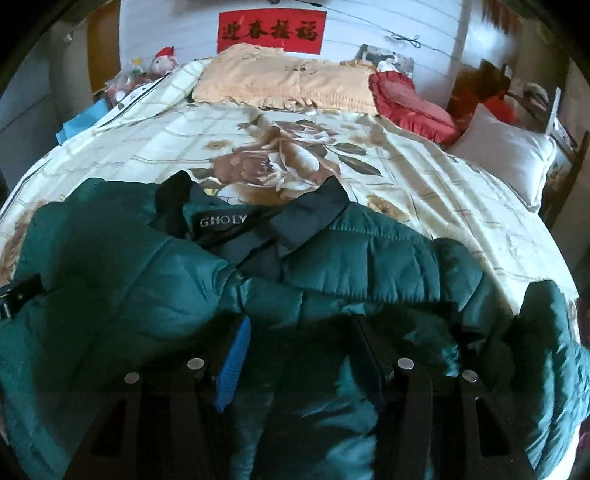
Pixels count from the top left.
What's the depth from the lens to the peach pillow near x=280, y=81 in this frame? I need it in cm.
58.1 cm

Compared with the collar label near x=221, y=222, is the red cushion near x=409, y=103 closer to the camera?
no

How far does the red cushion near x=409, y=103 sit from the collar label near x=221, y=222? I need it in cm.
78.4 cm

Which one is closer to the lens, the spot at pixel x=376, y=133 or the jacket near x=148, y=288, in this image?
the jacket near x=148, y=288

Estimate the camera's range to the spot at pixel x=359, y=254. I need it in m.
0.144 m

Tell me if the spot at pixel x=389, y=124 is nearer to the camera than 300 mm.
no

